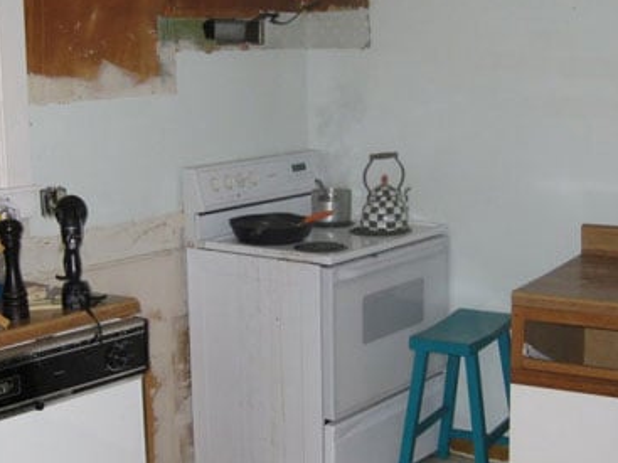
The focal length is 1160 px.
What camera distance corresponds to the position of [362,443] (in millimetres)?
4232

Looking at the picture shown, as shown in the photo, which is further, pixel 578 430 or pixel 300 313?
pixel 300 313

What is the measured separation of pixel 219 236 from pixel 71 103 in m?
0.80

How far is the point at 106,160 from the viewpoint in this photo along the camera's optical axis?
4.04 metres

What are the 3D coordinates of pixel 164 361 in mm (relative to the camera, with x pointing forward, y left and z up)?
(4311, 536, -480)

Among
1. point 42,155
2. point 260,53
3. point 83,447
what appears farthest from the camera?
point 260,53

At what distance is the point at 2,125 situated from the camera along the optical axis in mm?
3685

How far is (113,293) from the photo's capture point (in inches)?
160

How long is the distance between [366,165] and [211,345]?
3.37 feet

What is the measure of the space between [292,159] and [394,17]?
0.70m

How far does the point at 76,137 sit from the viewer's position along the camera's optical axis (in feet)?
12.9

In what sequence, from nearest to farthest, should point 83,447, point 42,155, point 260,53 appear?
point 83,447, point 42,155, point 260,53

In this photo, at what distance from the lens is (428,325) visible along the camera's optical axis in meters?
4.58

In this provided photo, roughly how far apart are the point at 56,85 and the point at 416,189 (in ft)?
5.08

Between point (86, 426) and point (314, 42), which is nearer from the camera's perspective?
point (86, 426)

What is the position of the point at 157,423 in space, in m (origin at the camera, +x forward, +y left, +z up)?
(4.31, 0.56, -0.71)

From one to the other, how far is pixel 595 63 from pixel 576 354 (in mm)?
1058

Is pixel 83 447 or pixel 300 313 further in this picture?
pixel 300 313

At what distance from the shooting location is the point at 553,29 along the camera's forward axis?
427cm

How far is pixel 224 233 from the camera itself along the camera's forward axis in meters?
4.40

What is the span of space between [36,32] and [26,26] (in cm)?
4

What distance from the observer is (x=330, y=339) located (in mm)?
4025

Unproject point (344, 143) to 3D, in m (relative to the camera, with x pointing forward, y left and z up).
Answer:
(4.86, -0.15, 0.37)
